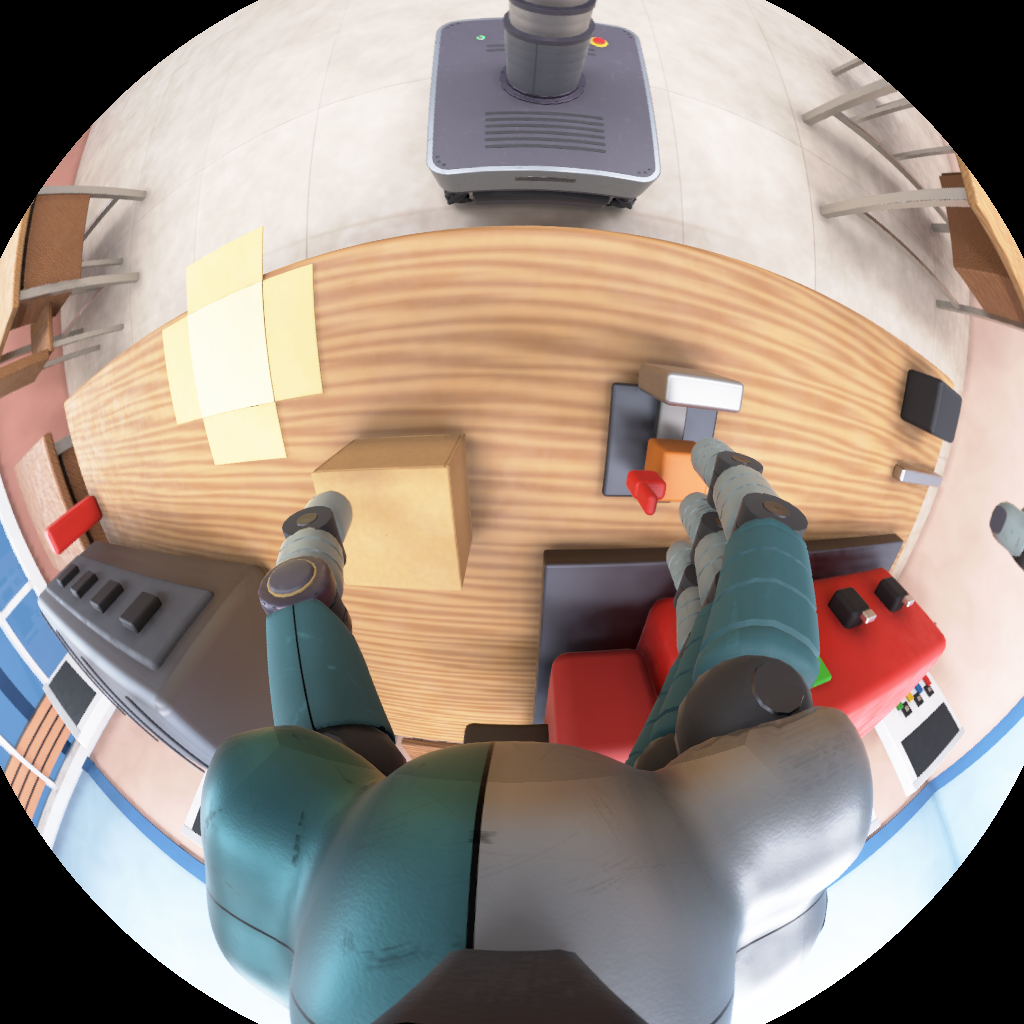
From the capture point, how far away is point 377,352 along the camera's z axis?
0.878 feet

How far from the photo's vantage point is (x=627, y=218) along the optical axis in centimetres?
72.1

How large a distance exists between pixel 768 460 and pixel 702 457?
9.01 inches

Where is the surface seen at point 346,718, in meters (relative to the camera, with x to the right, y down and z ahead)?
(-0.044, 0.055, 0.074)

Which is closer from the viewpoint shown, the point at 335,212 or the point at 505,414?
the point at 505,414

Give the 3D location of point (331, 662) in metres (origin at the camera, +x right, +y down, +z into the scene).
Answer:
(-0.056, 0.046, 0.089)

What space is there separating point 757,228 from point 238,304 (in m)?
1.406

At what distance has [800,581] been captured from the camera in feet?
0.219

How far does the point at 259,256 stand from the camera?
206 millimetres

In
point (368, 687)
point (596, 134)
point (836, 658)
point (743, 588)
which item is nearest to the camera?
point (743, 588)

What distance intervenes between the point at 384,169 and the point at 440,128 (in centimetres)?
37.0

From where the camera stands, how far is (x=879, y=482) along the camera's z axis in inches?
12.13

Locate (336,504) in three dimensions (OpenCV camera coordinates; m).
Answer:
(-0.105, -0.004, 0.188)

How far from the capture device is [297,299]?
23.5cm

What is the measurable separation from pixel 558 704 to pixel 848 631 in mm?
363

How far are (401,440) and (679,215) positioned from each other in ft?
3.693

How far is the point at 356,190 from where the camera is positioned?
662mm

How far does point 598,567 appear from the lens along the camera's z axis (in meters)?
0.340

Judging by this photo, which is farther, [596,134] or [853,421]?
[596,134]

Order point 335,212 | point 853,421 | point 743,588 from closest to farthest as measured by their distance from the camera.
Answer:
point 743,588, point 853,421, point 335,212

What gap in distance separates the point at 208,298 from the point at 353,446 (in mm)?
265

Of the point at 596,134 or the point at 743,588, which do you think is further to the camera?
the point at 596,134

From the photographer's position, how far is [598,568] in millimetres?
340
